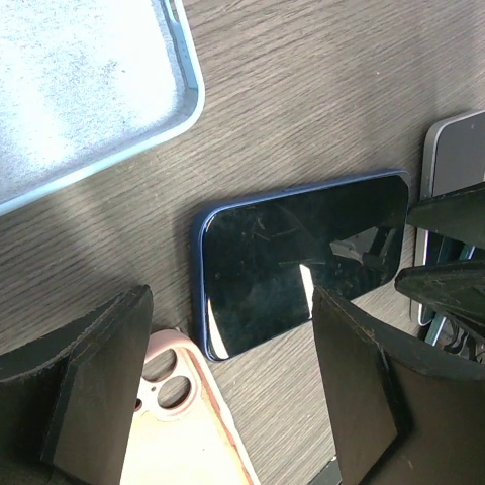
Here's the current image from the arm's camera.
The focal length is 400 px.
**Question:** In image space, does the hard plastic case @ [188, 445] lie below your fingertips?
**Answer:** yes

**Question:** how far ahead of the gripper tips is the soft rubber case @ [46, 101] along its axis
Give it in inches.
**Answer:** 1.0

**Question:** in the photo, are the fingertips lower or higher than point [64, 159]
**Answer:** lower

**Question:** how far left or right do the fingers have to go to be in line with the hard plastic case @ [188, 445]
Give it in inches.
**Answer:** left by 0.8

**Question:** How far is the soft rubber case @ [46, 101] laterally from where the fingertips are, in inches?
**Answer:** left by 2.1

